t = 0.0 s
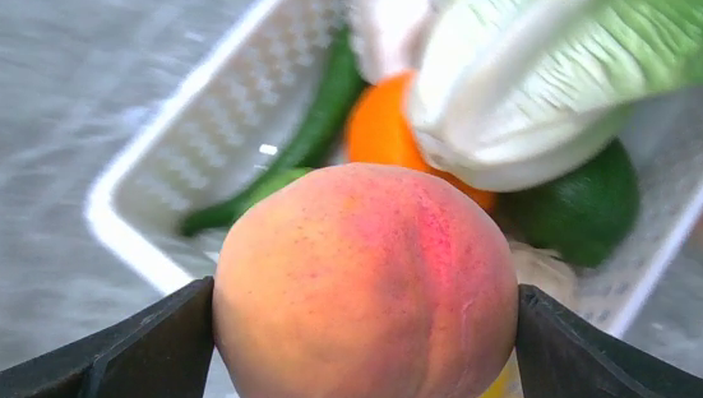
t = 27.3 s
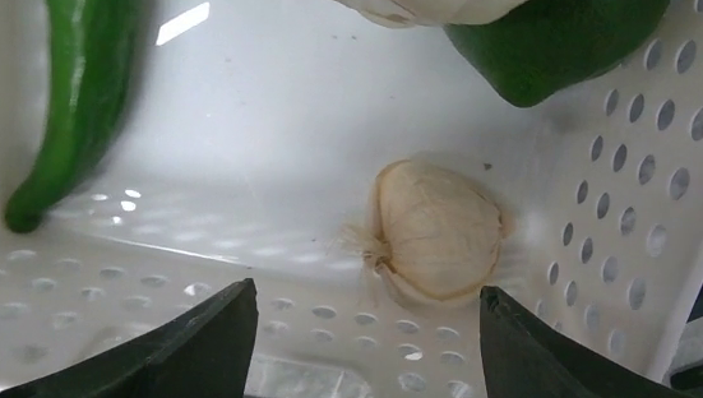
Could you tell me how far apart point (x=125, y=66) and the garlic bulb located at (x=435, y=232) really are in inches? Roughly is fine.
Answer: 5 inches
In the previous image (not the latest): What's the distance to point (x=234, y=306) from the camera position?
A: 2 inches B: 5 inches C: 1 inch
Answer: B
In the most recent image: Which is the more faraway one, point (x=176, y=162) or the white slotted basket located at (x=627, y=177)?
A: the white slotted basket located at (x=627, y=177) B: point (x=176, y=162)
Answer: B
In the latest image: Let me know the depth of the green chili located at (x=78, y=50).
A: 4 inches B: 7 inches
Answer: B
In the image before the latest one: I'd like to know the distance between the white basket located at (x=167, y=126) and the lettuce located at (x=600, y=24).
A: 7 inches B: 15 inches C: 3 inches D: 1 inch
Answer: A
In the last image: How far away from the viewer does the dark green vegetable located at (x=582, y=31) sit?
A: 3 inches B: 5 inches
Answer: B
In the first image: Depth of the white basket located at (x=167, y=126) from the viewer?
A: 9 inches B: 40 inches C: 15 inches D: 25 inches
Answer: A
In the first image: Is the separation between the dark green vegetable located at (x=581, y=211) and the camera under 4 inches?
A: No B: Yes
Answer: A
